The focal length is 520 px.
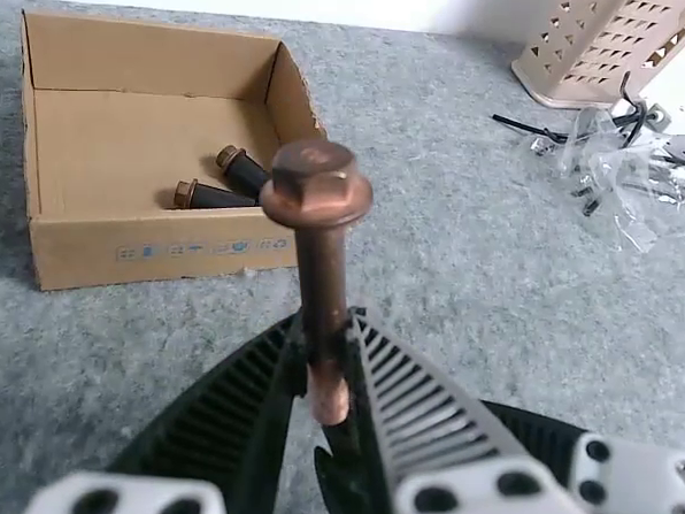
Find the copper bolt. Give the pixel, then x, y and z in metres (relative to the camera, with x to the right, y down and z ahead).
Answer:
(320, 266), at (-0.004, 0.002, 0.099)

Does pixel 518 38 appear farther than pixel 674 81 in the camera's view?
No

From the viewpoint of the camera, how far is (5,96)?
0.981 feet

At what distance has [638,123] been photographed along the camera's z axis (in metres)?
0.48

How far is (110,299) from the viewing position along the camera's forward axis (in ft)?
0.81

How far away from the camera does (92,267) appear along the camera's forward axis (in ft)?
0.76

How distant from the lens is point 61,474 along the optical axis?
0.648ft

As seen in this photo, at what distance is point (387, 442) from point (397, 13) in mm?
490

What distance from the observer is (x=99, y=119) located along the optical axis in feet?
1.01

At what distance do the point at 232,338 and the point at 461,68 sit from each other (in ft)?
1.22

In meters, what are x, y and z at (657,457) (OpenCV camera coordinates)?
(0.071, 0.045, 0.117)

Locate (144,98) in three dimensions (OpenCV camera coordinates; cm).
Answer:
(-12.7, -10.1, 33.1)

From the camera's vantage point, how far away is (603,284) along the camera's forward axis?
376mm

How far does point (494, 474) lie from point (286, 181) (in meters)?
0.06

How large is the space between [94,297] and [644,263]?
0.39 meters

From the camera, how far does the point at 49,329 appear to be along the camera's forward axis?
22.9 centimetres

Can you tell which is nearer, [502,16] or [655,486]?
[655,486]

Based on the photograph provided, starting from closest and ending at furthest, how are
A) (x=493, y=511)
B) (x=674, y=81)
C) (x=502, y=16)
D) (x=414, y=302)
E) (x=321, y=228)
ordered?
(x=493, y=511) < (x=321, y=228) < (x=414, y=302) < (x=502, y=16) < (x=674, y=81)
